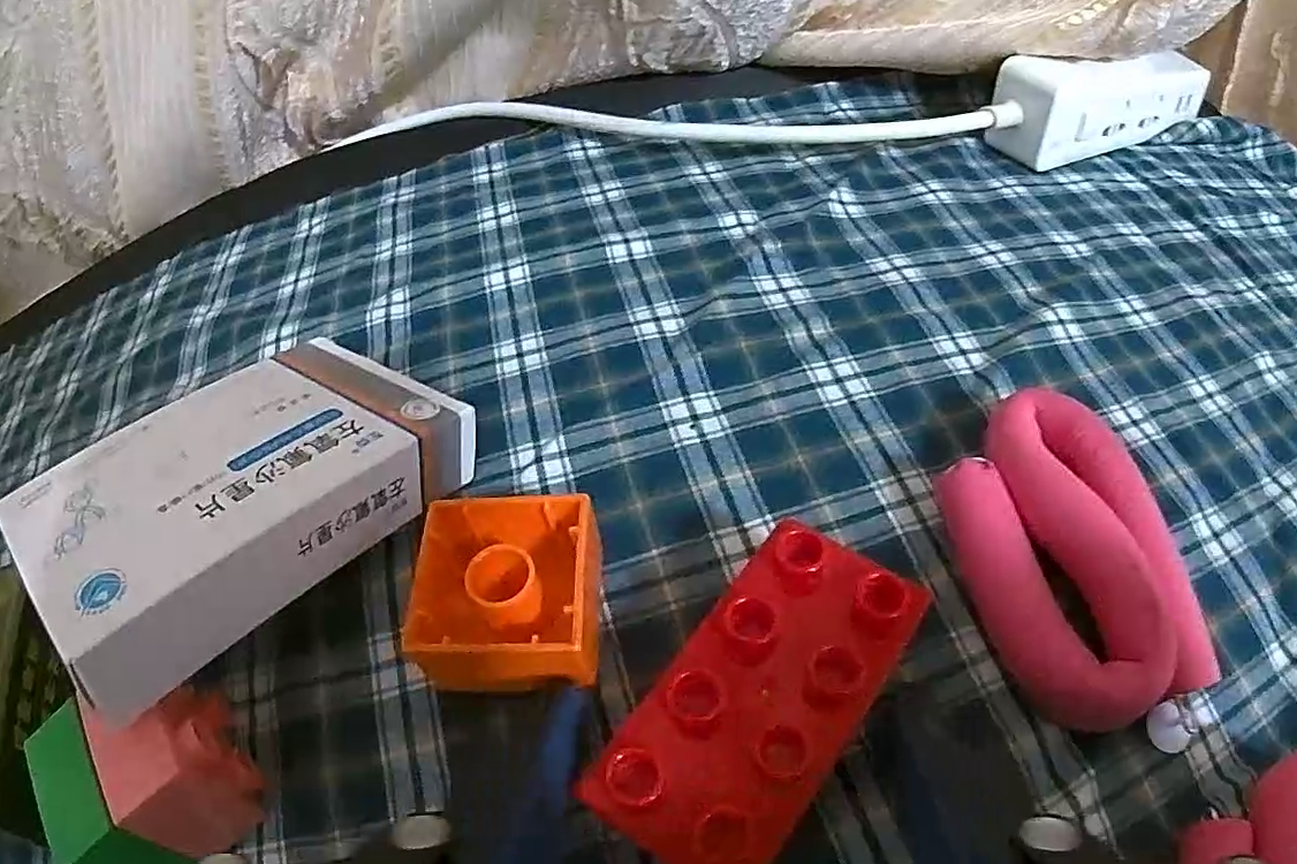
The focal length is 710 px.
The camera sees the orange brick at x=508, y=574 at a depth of 12.2cm.
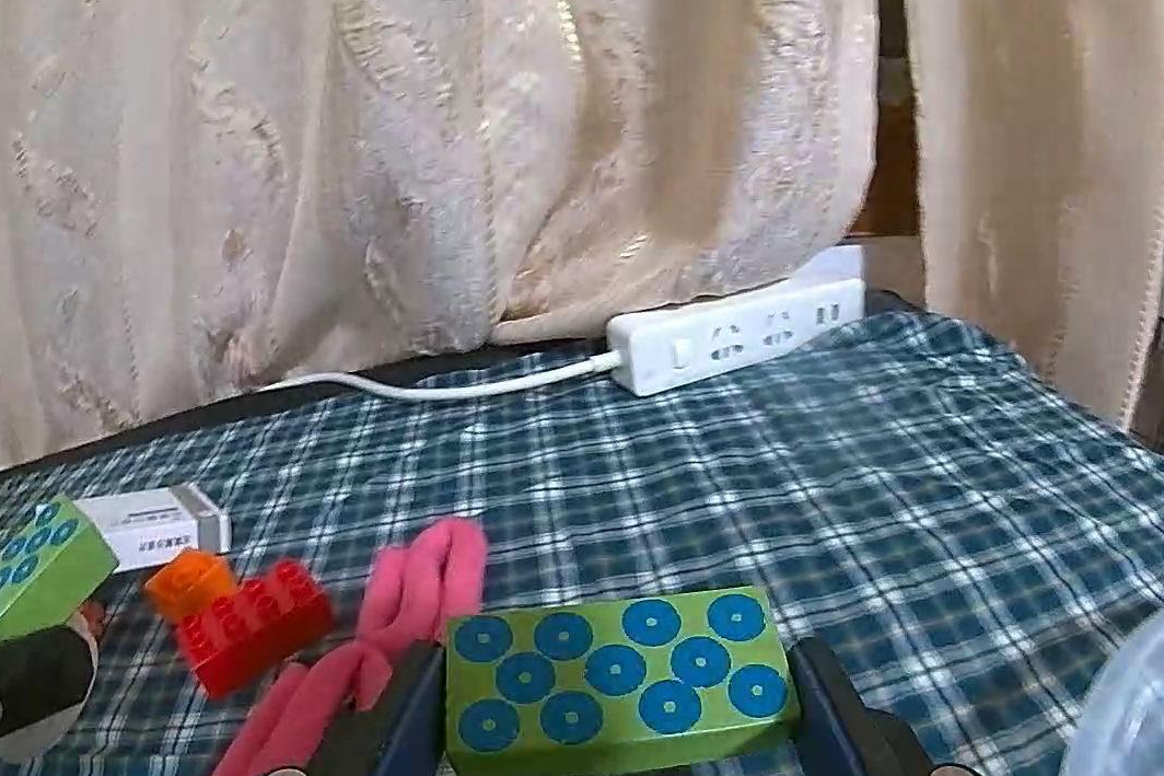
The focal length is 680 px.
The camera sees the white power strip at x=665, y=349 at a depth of 39.5cm.
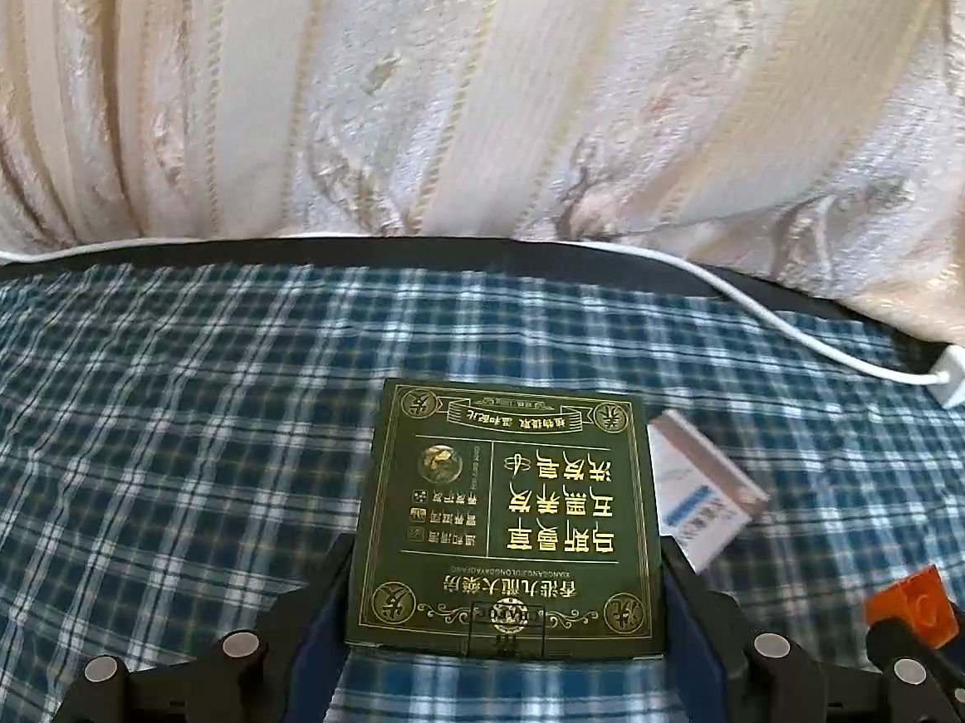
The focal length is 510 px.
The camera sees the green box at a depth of 10.4cm.
